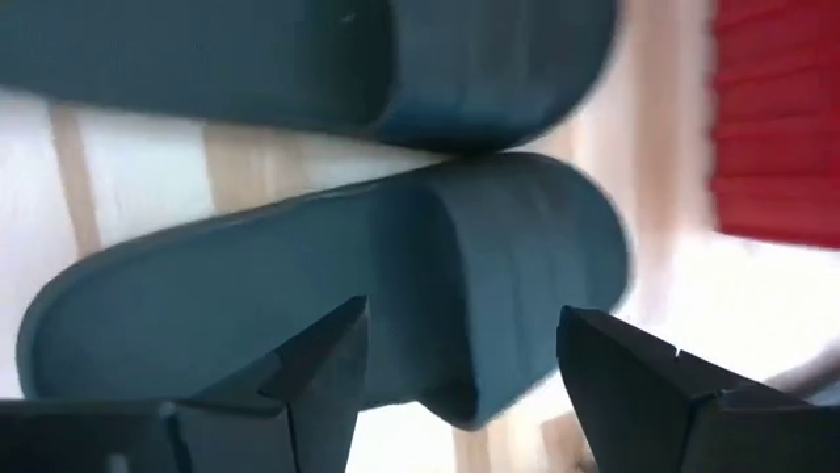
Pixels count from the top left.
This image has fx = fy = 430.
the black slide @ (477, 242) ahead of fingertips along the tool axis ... 3.8cm.
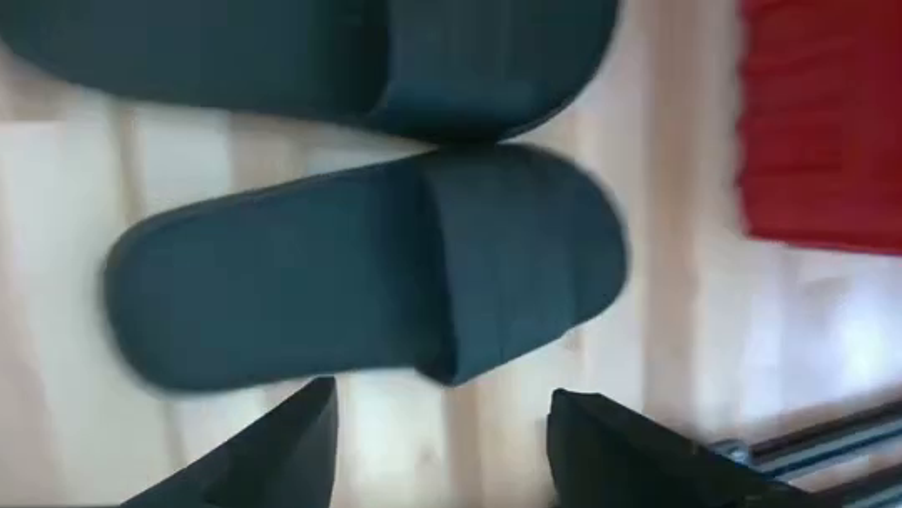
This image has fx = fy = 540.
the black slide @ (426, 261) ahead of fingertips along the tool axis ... 11.6cm.
